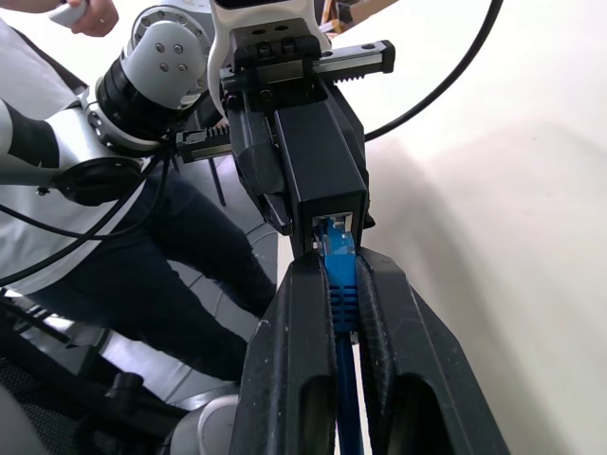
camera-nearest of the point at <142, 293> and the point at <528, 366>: The point at <528, 366>.
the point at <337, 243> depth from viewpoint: 9.4 centimeters.
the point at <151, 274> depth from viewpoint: 65.4 centimeters.
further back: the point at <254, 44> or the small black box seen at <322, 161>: The point at <254, 44>.
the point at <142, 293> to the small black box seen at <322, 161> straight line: 62.3 centimeters.
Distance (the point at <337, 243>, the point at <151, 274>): 62.5 centimeters.
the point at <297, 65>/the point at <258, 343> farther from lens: The point at <297, 65>.
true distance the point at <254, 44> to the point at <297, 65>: 1.8 centimeters.
